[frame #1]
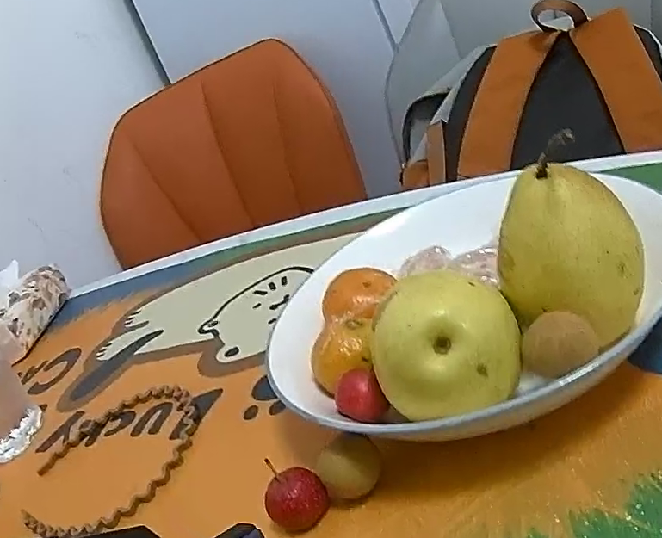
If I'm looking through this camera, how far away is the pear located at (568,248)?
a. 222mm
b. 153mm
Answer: a. 222mm
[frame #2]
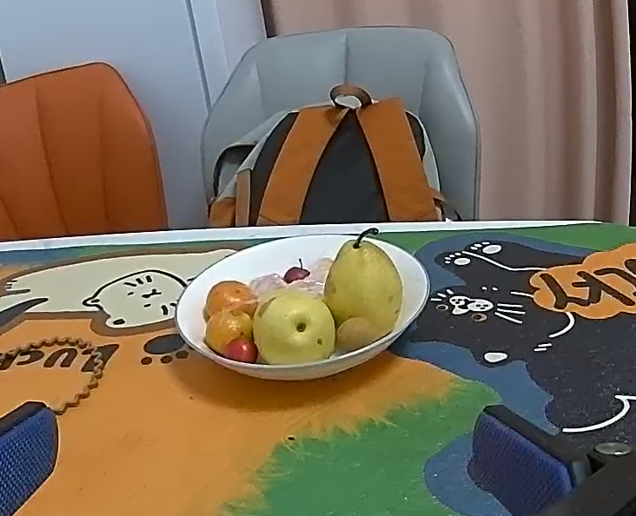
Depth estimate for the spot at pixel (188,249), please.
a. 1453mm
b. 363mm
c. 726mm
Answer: c. 726mm
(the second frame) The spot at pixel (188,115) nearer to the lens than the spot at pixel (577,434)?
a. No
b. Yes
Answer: a. No
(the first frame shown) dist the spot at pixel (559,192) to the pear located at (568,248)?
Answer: 21mm.
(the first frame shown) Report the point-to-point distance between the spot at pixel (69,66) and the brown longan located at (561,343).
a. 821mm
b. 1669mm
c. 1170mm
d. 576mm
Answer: c. 1170mm
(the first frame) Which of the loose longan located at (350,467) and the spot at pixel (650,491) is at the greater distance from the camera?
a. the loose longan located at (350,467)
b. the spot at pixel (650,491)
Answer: a. the loose longan located at (350,467)
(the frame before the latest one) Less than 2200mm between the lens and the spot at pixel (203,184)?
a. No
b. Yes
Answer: b. Yes
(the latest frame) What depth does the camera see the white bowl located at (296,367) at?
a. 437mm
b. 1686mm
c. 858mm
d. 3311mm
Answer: a. 437mm
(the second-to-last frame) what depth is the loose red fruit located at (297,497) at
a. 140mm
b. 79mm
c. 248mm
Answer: c. 248mm
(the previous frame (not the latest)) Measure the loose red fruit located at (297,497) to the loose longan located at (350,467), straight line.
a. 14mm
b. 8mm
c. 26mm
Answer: c. 26mm
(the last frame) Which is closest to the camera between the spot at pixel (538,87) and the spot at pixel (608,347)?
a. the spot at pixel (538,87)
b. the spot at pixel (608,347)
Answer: b. the spot at pixel (608,347)
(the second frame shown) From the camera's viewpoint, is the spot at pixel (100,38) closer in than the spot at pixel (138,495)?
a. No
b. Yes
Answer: a. No
